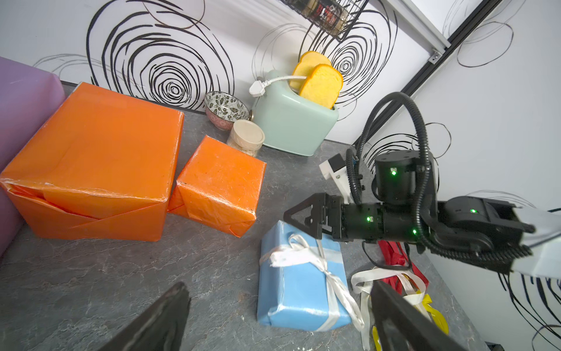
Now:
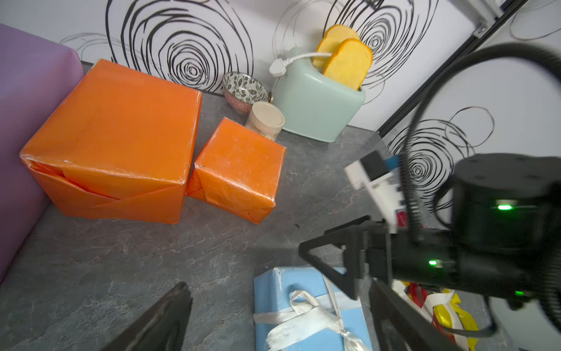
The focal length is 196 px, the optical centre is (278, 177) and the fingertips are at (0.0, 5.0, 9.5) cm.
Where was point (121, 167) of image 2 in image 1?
[103, 188]
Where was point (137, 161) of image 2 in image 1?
[119, 181]
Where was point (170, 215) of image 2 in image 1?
[152, 232]
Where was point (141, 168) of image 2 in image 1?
[123, 187]
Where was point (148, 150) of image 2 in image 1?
[130, 170]
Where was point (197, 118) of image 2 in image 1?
[179, 137]
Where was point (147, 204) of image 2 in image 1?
[128, 222]
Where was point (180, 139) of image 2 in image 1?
[161, 158]
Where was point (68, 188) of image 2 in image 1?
[47, 210]
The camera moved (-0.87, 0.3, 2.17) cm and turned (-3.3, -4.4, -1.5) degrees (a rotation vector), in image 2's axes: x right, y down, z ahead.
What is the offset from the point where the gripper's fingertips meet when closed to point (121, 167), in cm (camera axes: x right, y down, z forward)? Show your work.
Match in image 1: (103, 188)
Lens distortion: small
Without the rotation = (103, 188) rotated by (3.3, 4.4, 1.5) degrees = (128, 172)
Parallax in x = 128 − 121 = 7 px, too small to triangulate
Depth by eye ≈ 20.8 cm
Right of the camera = (x − centre x) × depth / focal length = (121 − 278) × 20.8 / 196 = -16.7 cm
Down from the camera = (y − centre y) × depth / focal length = (167 − 177) × 20.8 / 196 = -1.1 cm
Offset = (right, down, depth) − fingertips = (-16.7, -1.1, 20.8) − (0.0, 5.0, 9.5) = (-16.7, -6.1, 11.3) cm
Would closing now pinch that exact spot? no
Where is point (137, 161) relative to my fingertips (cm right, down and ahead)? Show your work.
Match in image 1: (119, 181)
Lens distortion: small
Without the rotation = (119, 181) rotated by (3.3, 4.4, 1.5) degrees = (142, 166)
Parallax in x = 142 − 137 = 5 px, too small to triangulate
Depth by eye ≈ 21.9 cm
Right of the camera = (x − centre x) × depth / focal length = (137 − 278) × 21.9 / 196 = -15.8 cm
Down from the camera = (y − centre y) × depth / focal length = (161 − 177) × 21.9 / 196 = -1.8 cm
Offset = (right, down, depth) − fingertips = (-15.8, -1.8, 21.9) − (0.0, 5.0, 9.5) = (-15.8, -6.8, 12.4) cm
Would closing now pinch that exact spot? no
